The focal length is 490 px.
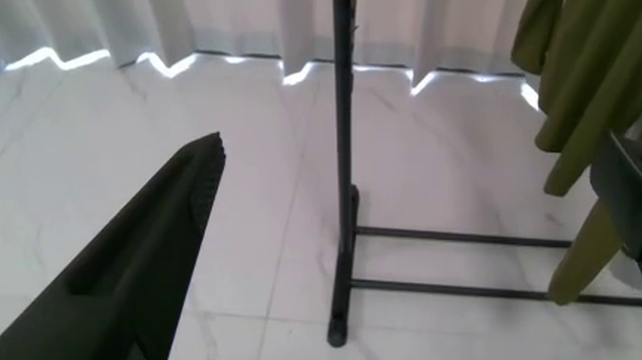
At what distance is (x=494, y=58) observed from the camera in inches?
57.69

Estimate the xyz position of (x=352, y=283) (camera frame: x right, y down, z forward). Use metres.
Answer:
(0.072, 0.228, 1.063)

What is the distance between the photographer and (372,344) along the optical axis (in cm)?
99.0

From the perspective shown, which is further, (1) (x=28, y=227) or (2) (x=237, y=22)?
(2) (x=237, y=22)

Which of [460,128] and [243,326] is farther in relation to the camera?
[460,128]

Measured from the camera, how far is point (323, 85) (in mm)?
1542

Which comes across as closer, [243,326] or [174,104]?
[243,326]

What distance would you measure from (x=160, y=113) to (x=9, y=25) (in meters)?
0.531

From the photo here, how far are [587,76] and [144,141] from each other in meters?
1.146

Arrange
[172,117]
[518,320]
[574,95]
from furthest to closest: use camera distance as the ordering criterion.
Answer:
[172,117] → [518,320] → [574,95]

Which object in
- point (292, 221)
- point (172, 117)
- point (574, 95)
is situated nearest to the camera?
point (574, 95)

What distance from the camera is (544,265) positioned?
3.555 ft

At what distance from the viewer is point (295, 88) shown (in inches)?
60.65

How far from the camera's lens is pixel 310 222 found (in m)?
1.194

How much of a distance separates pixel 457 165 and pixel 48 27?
1.274 m

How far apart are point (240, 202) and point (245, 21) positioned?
0.618m

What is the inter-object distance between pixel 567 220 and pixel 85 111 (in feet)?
4.533

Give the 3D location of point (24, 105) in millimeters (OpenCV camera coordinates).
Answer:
(-867, -220, 1488)

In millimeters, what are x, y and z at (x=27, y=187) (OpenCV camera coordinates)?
(-735, 17, 1283)

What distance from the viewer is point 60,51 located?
1.559 metres

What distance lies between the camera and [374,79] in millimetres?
1560

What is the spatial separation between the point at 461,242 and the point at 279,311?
0.455 metres

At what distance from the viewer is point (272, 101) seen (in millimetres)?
1499
